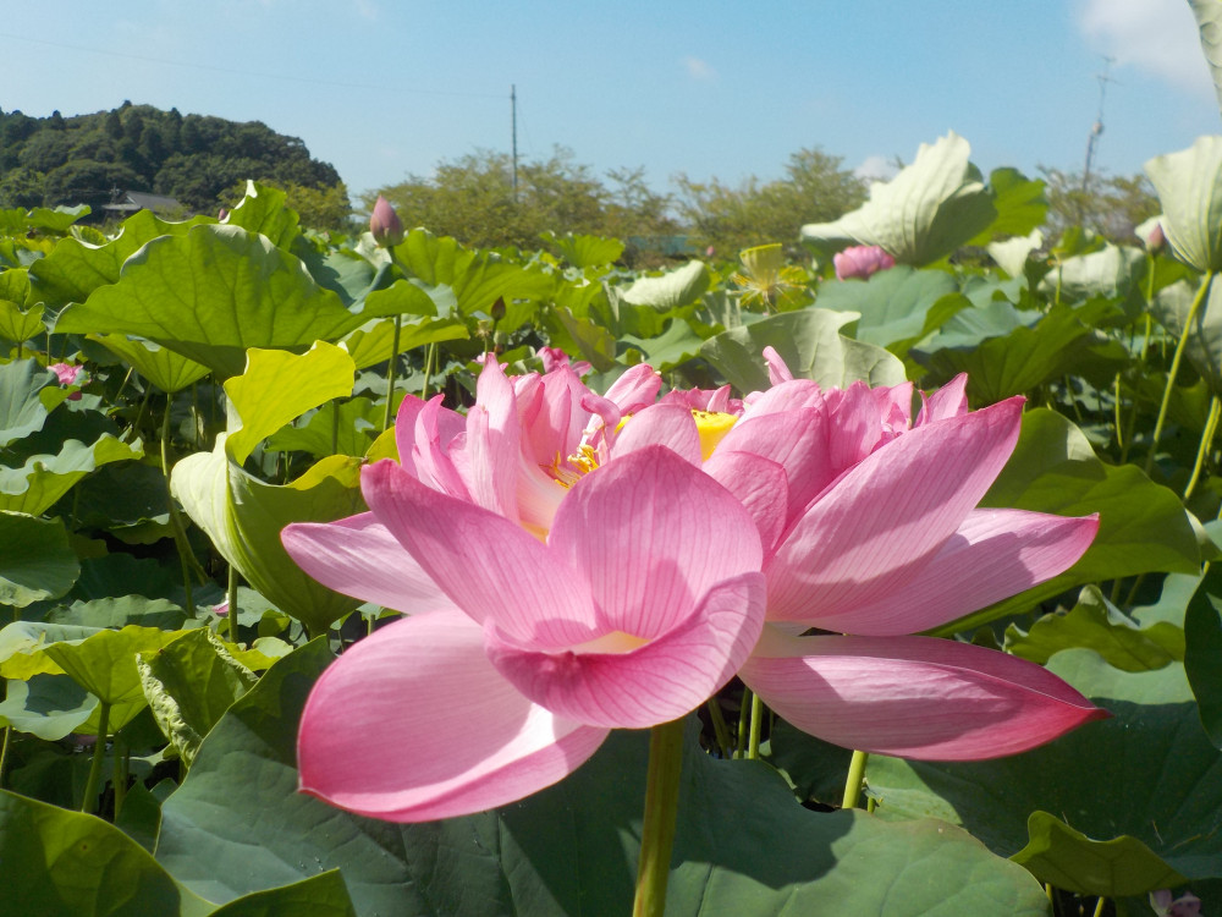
How far apart, point to point, are the tall stem seen at (1174,366) and the lotus stem seen at (174,510)? Reply in plain English.
=> The 3D distance between the tall stem seen at (1174,366) and the lotus stem seen at (174,510) comes to 1.32 meters.
What's the distance from my viewpoint to the lotus stem seen at (174,510)? Reply in plain English.
=> Measured from the camera, the lotus stem seen at (174,510) is 1.46 meters away.
